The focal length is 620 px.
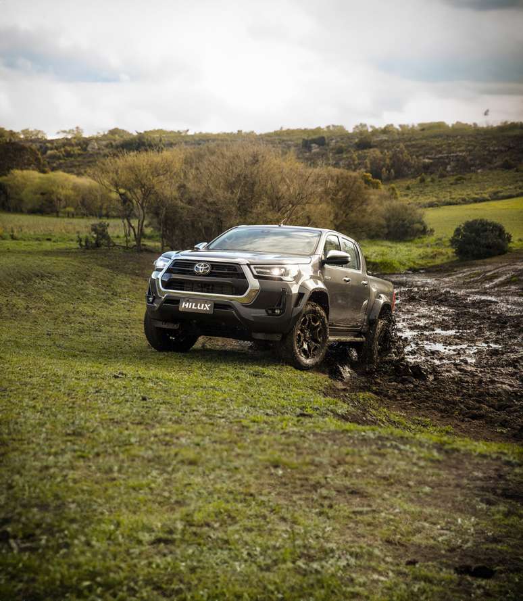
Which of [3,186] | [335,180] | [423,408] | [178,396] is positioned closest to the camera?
[178,396]

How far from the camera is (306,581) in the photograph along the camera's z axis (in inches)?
137

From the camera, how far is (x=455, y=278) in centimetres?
3319

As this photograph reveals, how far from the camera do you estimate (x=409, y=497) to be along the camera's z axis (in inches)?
187

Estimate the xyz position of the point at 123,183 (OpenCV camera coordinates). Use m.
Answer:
(-7.27, -6.15, 32.62)

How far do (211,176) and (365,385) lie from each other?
81.6 ft

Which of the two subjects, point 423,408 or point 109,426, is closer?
point 109,426

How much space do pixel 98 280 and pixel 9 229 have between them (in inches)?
690

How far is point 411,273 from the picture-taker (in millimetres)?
38438

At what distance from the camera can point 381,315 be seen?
11812 millimetres

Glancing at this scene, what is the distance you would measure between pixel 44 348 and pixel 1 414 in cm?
427

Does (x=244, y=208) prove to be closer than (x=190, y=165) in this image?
Yes

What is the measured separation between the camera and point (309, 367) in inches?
353

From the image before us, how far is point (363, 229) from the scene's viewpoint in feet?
170

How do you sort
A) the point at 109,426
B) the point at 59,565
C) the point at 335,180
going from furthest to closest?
the point at 335,180, the point at 109,426, the point at 59,565

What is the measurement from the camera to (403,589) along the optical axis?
11.6 ft

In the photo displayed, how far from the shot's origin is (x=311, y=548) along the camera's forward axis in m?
3.80

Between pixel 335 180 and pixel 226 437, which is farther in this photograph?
pixel 335 180

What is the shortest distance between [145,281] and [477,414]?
1781cm

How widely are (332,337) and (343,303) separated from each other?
597mm

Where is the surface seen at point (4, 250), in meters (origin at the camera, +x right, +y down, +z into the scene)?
(-11.03, -2.15, 26.59)

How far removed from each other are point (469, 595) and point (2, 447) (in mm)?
3376

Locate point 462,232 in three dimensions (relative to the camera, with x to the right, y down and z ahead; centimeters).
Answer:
(1354, -455, 4175)
